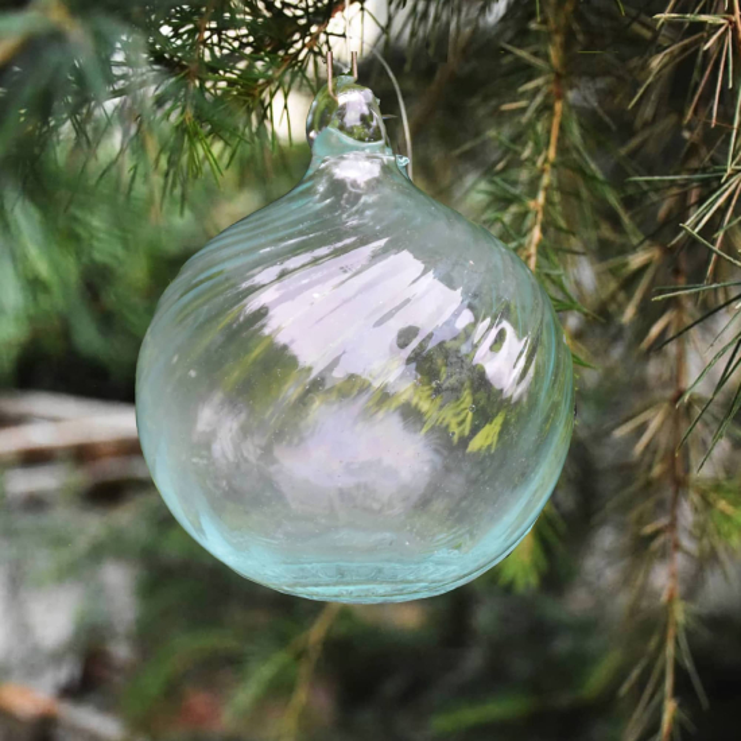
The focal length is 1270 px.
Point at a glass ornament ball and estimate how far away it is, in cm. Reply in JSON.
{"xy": [356, 384], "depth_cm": 22.4}
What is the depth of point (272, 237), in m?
0.24
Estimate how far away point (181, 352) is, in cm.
23.4
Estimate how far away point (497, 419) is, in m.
0.23
